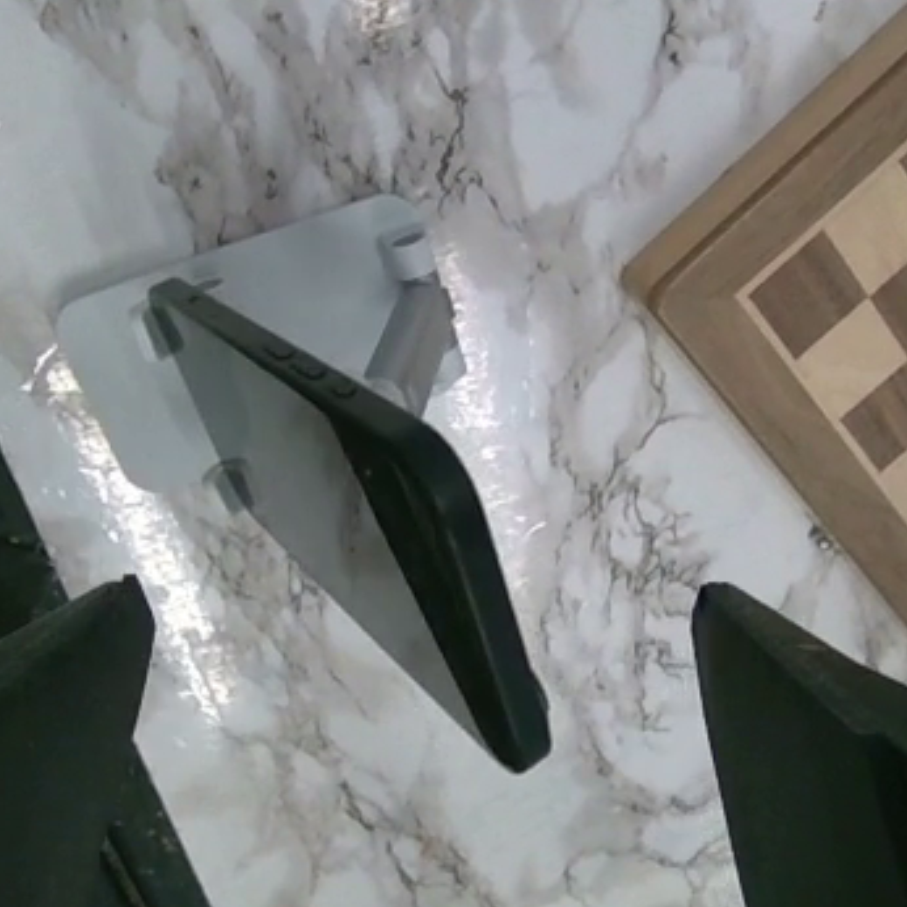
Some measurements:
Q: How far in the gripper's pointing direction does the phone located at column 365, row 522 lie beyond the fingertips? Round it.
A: 3 centimeters
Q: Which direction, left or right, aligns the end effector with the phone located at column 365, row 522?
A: left
